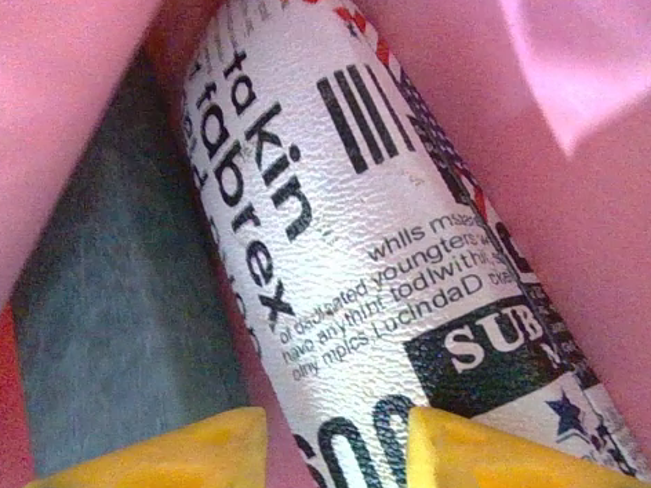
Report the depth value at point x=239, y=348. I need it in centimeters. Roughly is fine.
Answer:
14 centimeters
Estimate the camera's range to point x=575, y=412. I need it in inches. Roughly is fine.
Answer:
3 inches
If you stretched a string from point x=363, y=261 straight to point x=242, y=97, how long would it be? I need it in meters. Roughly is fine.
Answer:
0.04 meters
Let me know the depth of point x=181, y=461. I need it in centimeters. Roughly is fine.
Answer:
7 centimeters
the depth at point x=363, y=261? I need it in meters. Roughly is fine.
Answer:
0.09 meters
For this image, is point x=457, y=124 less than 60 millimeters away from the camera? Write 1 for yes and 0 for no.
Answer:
0
